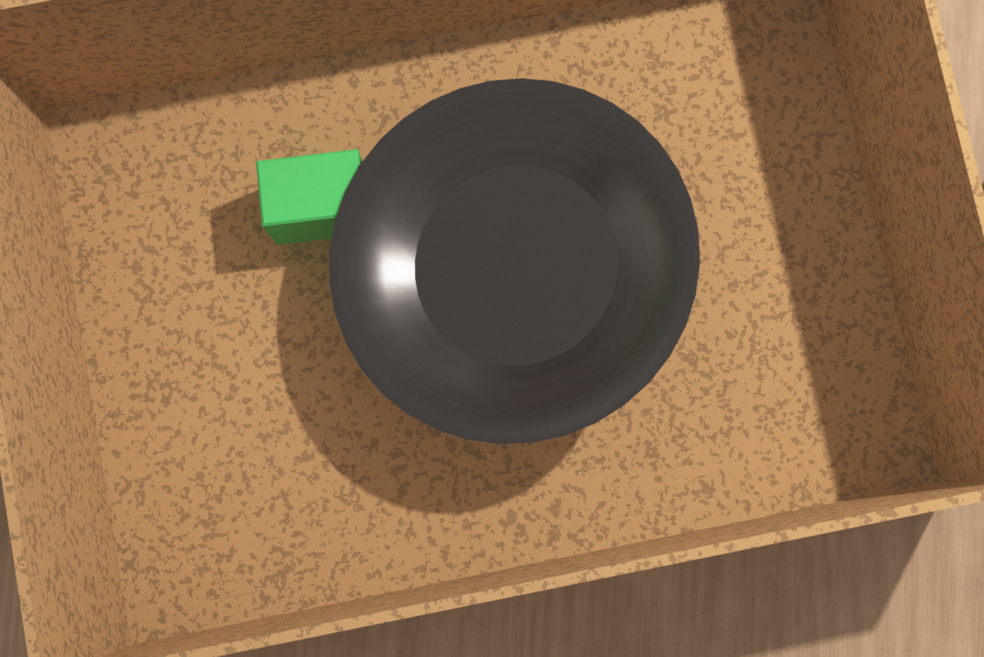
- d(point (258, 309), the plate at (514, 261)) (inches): 5.0
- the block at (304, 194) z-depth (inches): 22.5
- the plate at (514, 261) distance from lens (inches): 22.3
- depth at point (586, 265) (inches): 22.1
